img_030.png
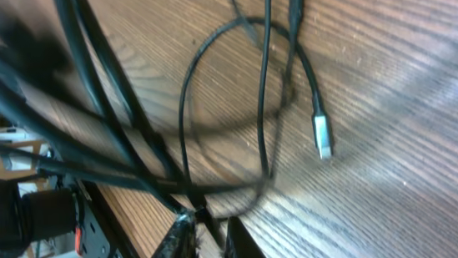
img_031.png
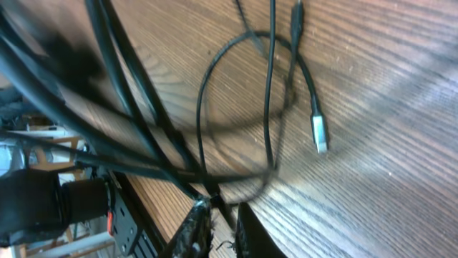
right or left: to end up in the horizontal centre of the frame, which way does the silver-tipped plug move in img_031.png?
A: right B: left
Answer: B
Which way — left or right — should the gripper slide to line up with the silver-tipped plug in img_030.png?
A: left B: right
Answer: B
